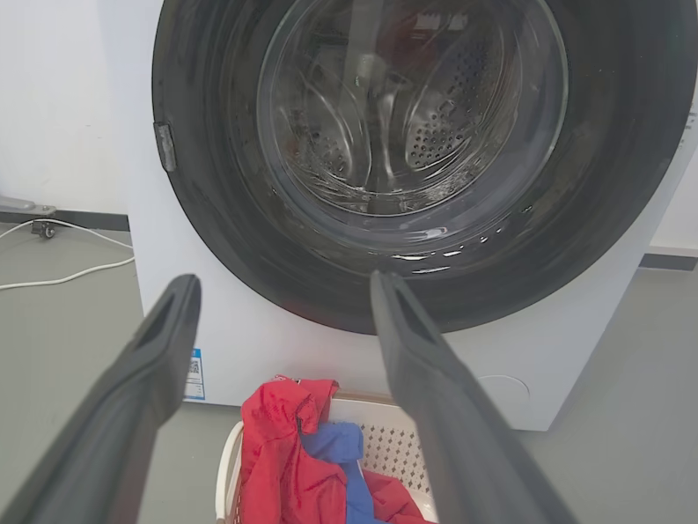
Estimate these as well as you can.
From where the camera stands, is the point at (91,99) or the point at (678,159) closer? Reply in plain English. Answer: Should be the point at (678,159).
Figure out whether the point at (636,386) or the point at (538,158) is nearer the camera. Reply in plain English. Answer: It's the point at (538,158).
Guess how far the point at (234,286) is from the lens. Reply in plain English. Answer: That's 537 millimetres.
